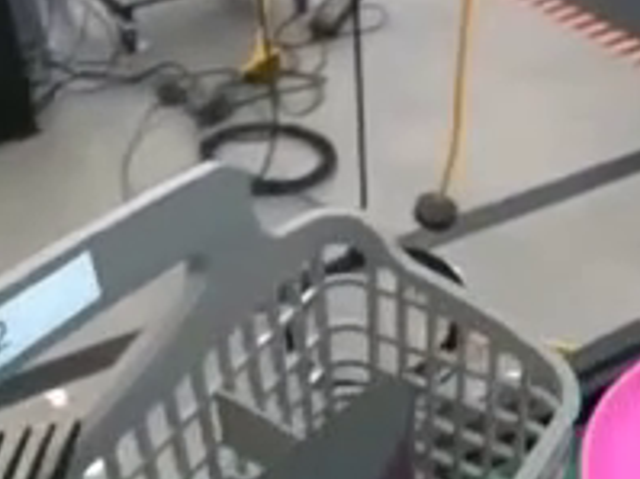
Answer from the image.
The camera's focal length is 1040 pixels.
- Do you think the spot at (33, 300) or the spot at (484, 316) is closer to the camera?
- the spot at (33, 300)
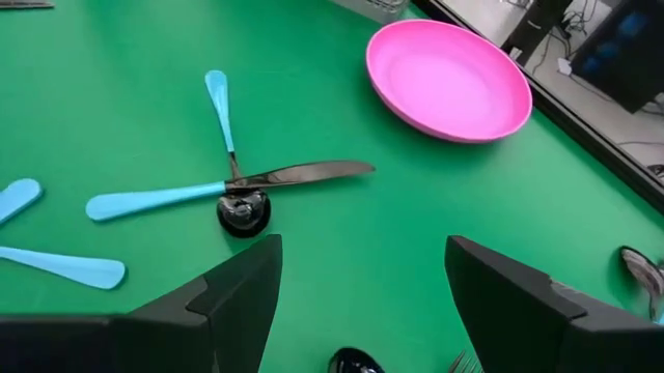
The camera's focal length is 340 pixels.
- Do you think the spot at (522, 282) or the spot at (183, 25) is closer to the camera?
- the spot at (522, 282)
